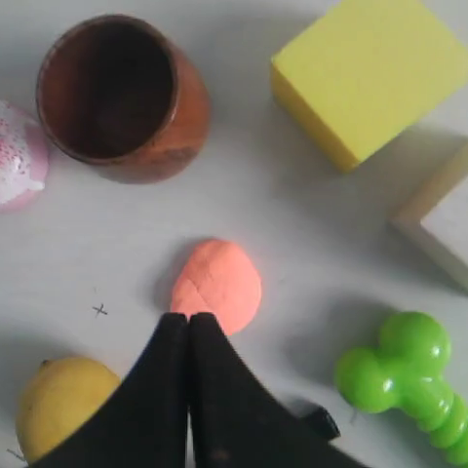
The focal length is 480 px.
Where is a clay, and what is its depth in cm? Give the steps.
Pixel: (216, 285)
Edge pixels: (181, 268), (261, 301)
Span in pixels = sqrt((261 - 181)^2 + (301 - 268)^2) = 87 px
True span ≈ 4.7 cm
Depth = focal length * true span / span in pixels = 480 * 4.7 / 87 = 25.9 cm
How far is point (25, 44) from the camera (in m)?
0.31
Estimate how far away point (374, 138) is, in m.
0.21
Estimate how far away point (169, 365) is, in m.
0.09
